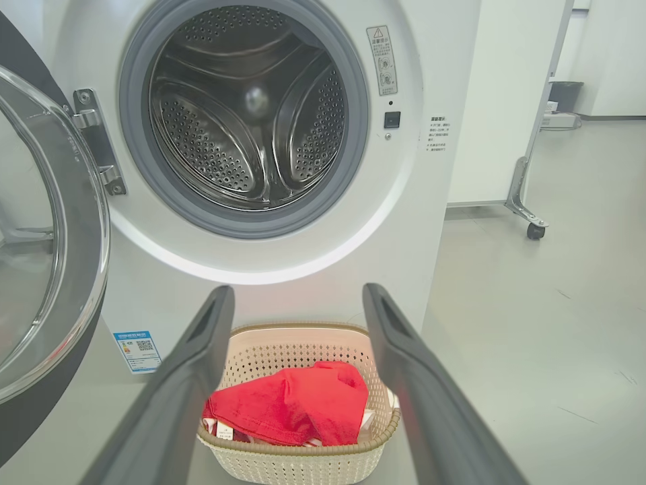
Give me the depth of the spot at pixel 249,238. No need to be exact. It's 49 centimetres away.
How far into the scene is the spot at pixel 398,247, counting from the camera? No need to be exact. I'd say 53 centimetres.
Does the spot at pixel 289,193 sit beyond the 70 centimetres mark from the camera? no
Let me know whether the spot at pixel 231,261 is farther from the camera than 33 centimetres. yes
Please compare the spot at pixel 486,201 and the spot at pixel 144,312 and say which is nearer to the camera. Should be the spot at pixel 144,312.
